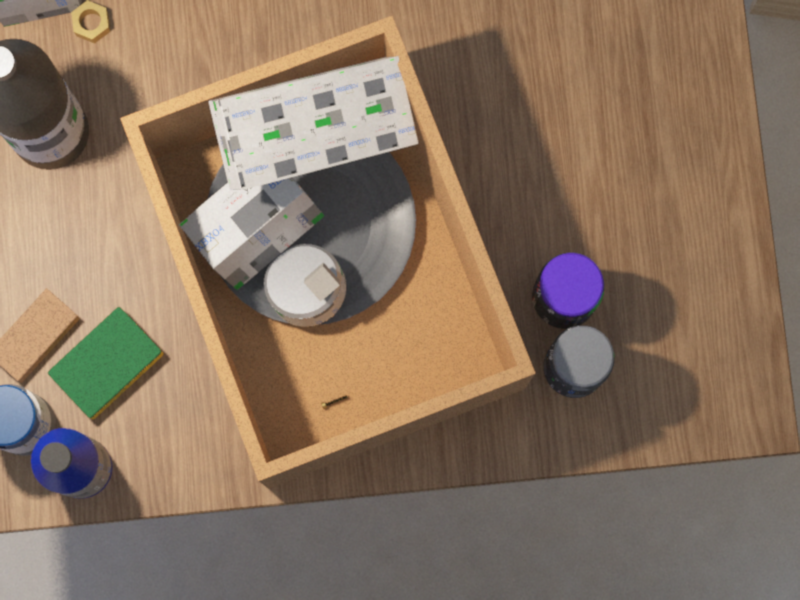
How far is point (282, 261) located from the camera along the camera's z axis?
2.28 metres

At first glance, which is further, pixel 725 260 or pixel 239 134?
pixel 725 260

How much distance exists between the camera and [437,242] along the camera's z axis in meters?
2.33

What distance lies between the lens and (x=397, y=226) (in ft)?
7.59

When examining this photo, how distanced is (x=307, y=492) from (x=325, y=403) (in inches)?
3.87

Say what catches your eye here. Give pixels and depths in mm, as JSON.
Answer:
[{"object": "nut", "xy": [86, 11], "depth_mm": 2351}, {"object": "jar", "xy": [568, 290], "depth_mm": 2222}]

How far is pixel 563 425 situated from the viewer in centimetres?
230.4

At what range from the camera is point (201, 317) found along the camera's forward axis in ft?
7.04

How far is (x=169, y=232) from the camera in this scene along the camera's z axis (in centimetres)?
215.9

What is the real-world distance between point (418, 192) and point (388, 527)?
77.0cm

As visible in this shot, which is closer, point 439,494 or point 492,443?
point 492,443

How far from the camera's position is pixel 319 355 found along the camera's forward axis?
2.31 meters

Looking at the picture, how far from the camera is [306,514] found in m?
2.97

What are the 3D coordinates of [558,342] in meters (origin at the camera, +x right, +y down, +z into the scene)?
(0.165, 0.044, 2.202)

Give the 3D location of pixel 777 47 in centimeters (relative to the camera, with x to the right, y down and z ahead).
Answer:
(54.7, -36.6, 306.3)

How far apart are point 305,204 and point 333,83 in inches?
5.74

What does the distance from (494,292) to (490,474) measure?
24.5cm

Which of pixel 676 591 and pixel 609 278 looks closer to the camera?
pixel 609 278
